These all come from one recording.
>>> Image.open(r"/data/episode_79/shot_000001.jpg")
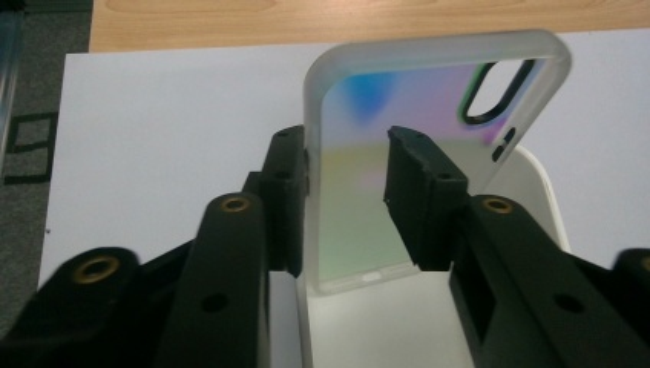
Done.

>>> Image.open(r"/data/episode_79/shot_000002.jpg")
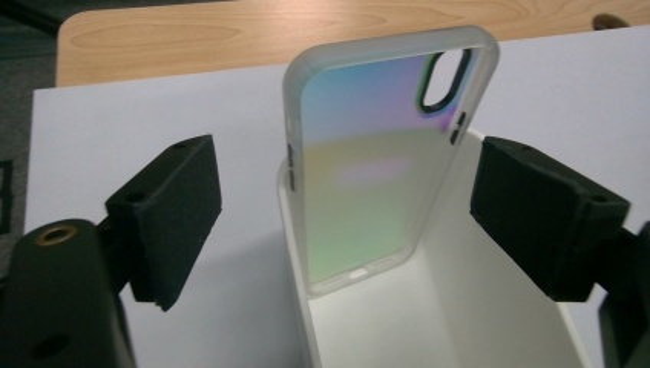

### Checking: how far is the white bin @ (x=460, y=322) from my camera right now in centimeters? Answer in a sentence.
The white bin @ (x=460, y=322) is at a depth of 18.8 cm.

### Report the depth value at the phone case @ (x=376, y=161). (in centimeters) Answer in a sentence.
The camera depth at the phone case @ (x=376, y=161) is 14.4 cm.

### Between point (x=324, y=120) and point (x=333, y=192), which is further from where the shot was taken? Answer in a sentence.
When point (x=333, y=192) and point (x=324, y=120) are compared by camera distance, the farther is point (x=333, y=192).

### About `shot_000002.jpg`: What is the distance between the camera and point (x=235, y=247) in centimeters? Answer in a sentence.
The range from the camera to point (x=235, y=247) is 20.7 cm.

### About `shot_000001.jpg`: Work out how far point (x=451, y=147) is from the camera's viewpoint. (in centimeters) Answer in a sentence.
Looking through the camera, point (x=451, y=147) is about 12.4 cm away.

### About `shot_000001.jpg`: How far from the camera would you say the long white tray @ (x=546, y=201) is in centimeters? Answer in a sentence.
Measured from the camera, the long white tray @ (x=546, y=201) is 12.4 cm away.

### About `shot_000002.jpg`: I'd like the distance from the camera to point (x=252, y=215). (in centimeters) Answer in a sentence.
The depth of point (x=252, y=215) is 21.7 cm.

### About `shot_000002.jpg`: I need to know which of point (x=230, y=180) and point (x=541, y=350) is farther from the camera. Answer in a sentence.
Of the two, point (x=230, y=180) and point (x=541, y=350), the farther is point (x=230, y=180).

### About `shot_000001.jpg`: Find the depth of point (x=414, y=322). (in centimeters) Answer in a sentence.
By my estimate, point (x=414, y=322) is 19.2 cm from the camera.

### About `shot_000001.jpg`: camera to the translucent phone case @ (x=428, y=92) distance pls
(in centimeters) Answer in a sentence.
Seen from the camera, the translucent phone case @ (x=428, y=92) lies at a depth of 9.7 cm.

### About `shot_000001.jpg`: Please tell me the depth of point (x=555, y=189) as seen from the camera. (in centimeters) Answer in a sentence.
In camera coordinates, point (x=555, y=189) has a depth of 22.8 cm.

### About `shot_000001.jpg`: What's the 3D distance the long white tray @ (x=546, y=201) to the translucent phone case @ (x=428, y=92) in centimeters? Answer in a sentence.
The direct distance between the long white tray @ (x=546, y=201) and the translucent phone case @ (x=428, y=92) works out to 6.8 cm.

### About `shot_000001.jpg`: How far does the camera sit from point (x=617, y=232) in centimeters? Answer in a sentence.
The distance from the camera to point (x=617, y=232) is 22.2 cm.

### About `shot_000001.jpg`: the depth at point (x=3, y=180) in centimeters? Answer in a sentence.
By my estimate, point (x=3, y=180) is 87.9 cm from the camera.

